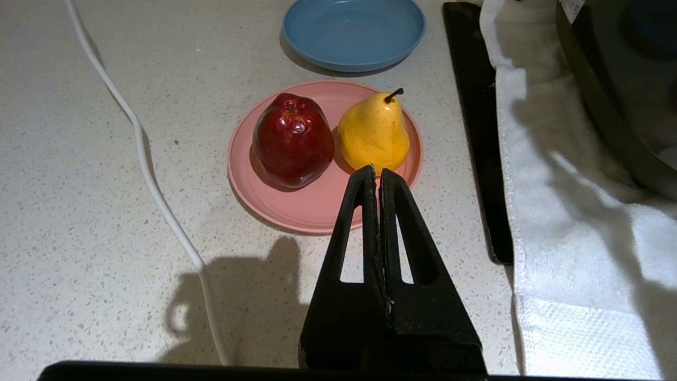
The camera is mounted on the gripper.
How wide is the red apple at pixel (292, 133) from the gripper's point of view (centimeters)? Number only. 6.1
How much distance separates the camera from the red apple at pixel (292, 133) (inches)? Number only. 10.2
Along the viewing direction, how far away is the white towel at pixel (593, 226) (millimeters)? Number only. 298
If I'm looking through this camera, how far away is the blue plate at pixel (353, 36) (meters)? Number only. 0.450
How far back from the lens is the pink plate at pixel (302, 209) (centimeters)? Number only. 30.1
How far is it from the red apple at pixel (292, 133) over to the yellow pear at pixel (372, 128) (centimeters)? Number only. 6.5
